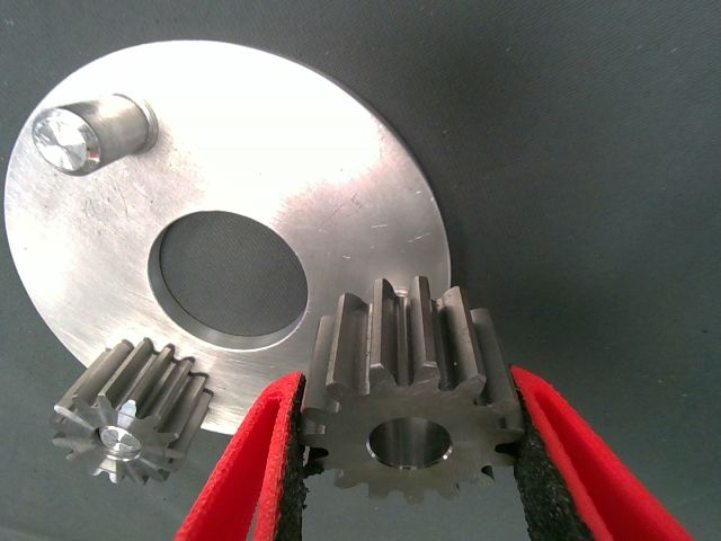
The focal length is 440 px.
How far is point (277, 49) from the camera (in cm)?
10.6
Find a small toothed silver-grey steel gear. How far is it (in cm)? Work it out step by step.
Pixel: (128, 419)
Edges: (92, 473), (173, 349)
Size in pixels = √((173 − 92)² + (473 − 349)²) = 148 px
Actual size ≈ 4.5 cm
Depth = focal length × actual size / size in pixels = 440 × 4.5 / 148 = 13.4 cm
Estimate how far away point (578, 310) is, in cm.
13.9
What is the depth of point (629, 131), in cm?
11.2
